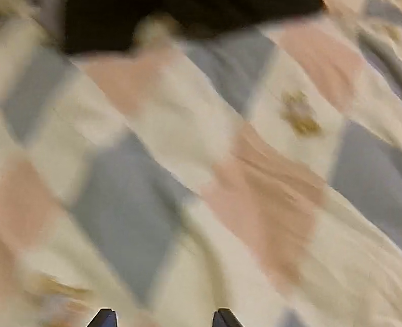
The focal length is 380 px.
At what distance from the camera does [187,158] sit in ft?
1.34

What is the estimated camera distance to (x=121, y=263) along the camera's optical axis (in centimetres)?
29.1

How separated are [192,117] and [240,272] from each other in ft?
0.70

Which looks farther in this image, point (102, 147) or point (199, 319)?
point (102, 147)

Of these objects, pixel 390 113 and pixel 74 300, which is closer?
pixel 74 300

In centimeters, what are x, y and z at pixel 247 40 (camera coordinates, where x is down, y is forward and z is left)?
(-18.0, 53.2, -6.9)

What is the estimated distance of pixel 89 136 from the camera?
1.350 ft

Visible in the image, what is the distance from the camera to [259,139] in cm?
43.5

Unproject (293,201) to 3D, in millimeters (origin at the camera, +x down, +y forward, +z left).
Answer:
(35, 359, -89)

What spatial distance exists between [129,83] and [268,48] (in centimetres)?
20.1

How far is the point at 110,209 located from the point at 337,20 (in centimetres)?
57.7

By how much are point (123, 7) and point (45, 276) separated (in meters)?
0.42

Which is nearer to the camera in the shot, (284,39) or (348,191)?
(348,191)

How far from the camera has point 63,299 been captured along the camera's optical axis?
0.26 m

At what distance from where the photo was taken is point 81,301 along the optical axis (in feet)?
0.86

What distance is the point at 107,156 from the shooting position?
38.6 centimetres

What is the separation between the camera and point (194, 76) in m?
0.49
